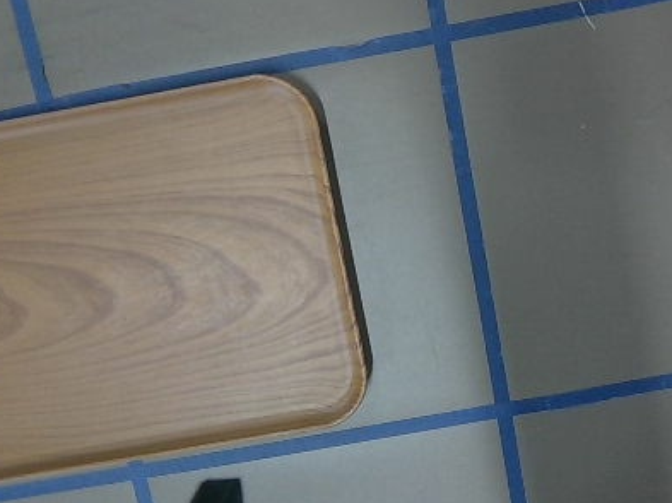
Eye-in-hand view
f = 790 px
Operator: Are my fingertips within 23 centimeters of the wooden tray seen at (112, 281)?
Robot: Nope.
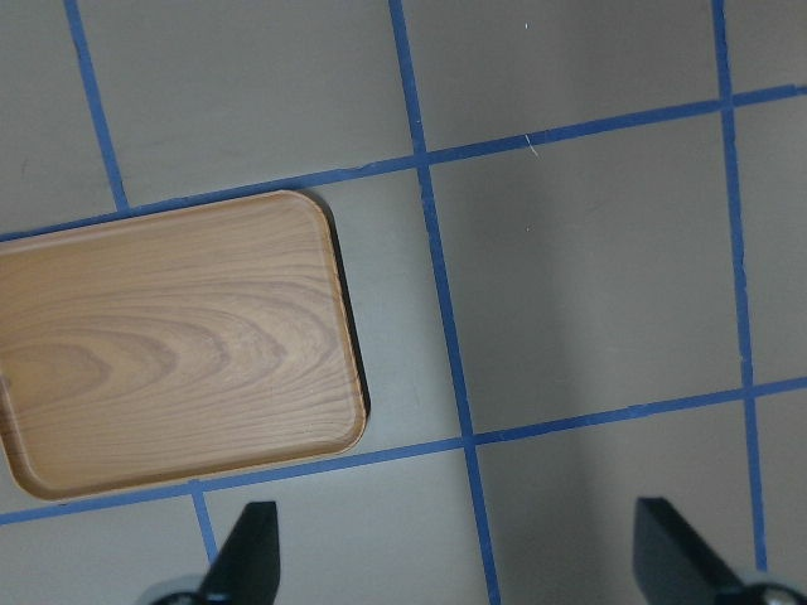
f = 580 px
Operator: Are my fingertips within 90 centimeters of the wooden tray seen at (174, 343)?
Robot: Yep.
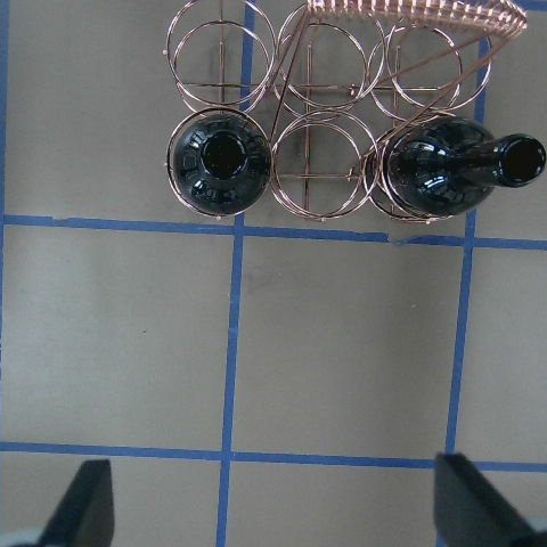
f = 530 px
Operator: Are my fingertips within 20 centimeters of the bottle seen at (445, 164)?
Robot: Nope.
